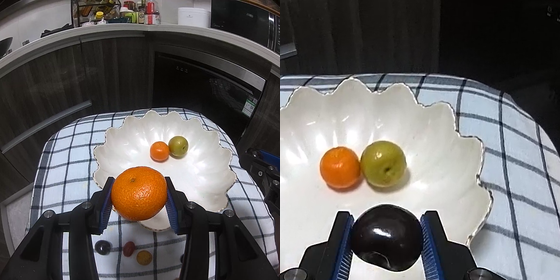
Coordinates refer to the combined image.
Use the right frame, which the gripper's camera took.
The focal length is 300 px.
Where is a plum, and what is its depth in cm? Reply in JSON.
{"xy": [387, 236], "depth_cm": 10.6}
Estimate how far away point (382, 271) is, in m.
0.247
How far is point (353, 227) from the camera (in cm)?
11.2
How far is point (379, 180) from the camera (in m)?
0.298
